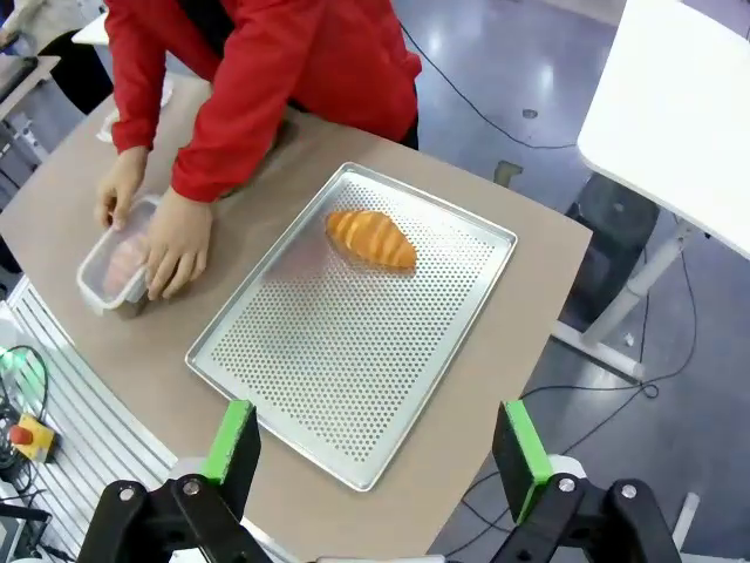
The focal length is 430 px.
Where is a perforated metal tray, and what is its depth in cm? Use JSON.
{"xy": [340, 346], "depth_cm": 54.8}
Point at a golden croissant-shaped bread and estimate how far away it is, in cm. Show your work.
Pixel: (368, 233)
Opposite edges: (327, 227), (412, 245)
Span in pixels = √((412 − 327)² + (245 − 227)²) = 87 px
Actual span ≈ 12.6 cm
Distance from the camera = focal length × actual span / span in pixels = 430 × 12.6 / 87 = 62.3 cm
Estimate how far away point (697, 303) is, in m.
1.405
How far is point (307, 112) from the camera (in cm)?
76.3
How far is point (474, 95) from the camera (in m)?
2.054
